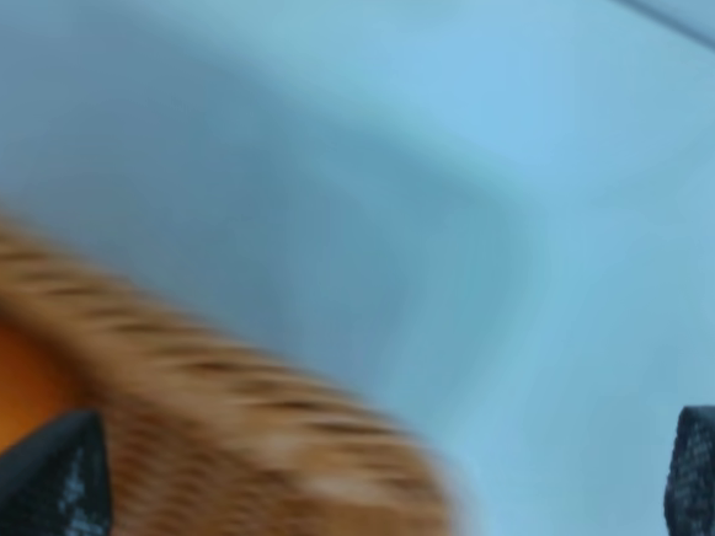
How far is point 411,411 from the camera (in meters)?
0.299

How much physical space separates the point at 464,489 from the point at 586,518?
0.161 feet

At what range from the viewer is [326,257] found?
0.991ft

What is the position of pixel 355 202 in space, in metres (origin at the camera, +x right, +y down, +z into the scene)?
(-0.001, -0.027, 0.303)

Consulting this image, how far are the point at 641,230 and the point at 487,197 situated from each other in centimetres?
6.3

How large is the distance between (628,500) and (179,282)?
0.650 feet

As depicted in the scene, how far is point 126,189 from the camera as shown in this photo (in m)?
0.303

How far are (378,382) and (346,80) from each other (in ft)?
0.404

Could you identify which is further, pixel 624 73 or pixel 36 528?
pixel 624 73

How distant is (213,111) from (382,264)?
9.2 centimetres

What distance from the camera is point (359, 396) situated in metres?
0.300

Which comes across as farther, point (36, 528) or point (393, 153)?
point (393, 153)

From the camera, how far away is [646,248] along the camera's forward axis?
30.3cm

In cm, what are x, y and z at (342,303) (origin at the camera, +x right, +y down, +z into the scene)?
(-0.6, 1.4, 30.1)

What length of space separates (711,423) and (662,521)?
0.213 metres

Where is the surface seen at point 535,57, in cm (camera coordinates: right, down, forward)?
(7.3, -8.6, 30.7)

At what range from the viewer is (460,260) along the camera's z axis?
0.303m

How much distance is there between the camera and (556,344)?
0.301 m

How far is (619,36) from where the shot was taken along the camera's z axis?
308 mm

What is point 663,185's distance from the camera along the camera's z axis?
30.5 cm
